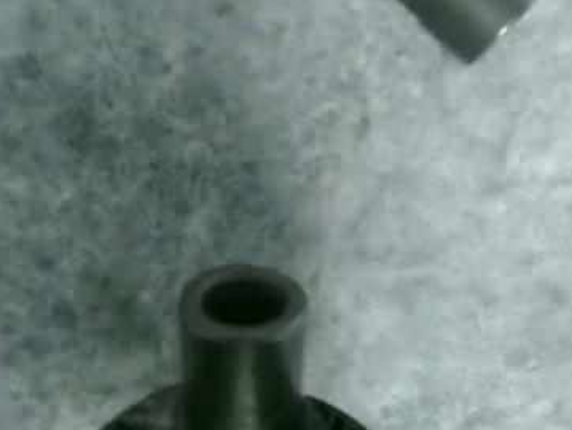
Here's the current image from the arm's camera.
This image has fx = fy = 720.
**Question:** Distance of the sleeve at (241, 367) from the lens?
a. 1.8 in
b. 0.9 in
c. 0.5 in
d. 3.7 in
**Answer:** d.

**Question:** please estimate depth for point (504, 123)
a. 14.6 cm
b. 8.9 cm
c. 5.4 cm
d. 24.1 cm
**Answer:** a.

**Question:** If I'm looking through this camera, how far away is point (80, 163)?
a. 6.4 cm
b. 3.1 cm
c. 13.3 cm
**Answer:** c.

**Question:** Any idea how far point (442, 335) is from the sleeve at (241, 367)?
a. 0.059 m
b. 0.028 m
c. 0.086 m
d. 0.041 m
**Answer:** a.

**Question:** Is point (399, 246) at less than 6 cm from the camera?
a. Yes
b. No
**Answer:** b.

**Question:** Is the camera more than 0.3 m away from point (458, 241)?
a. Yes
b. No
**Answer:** b.

